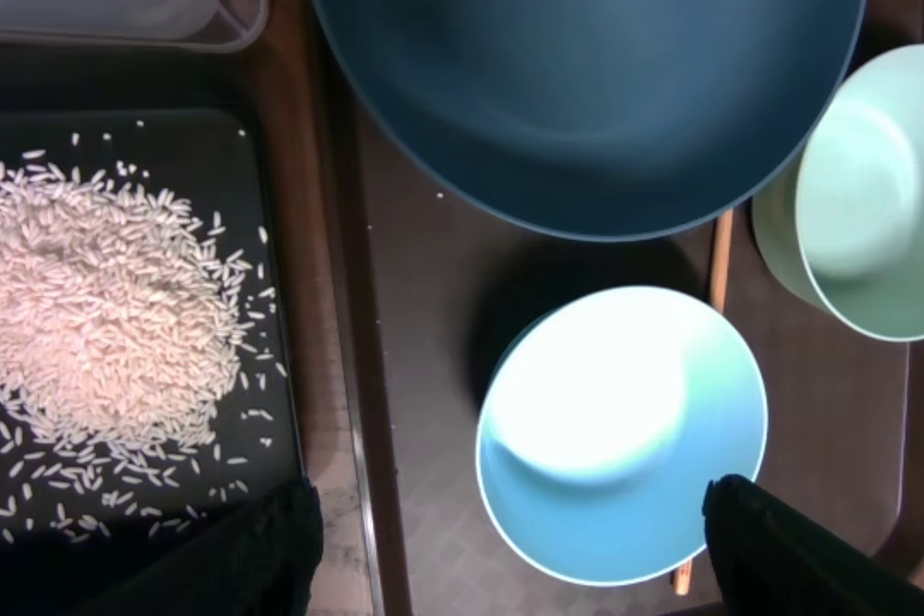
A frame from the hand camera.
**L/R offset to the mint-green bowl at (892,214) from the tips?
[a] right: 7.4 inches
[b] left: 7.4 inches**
[a] right: 7.4 inches

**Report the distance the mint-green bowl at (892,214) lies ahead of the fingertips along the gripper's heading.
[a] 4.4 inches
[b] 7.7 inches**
[b] 7.7 inches

